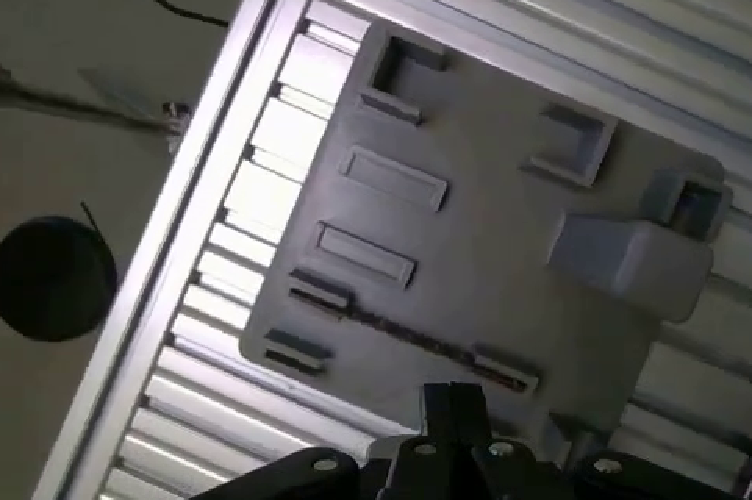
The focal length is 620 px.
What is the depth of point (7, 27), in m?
1.177
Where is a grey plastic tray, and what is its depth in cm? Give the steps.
Position in the image: (452, 164)
Edges: (305, 186), (656, 332)
Span in pixels = √((656 − 305)² + (332 − 186)²) = 380 px
Physical span ≈ 21.5 cm
Depth = focal length × physical span / span in pixels = 620 × 21.5 / 380 = 35.1 cm
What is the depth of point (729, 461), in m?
0.356
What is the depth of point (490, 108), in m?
0.345
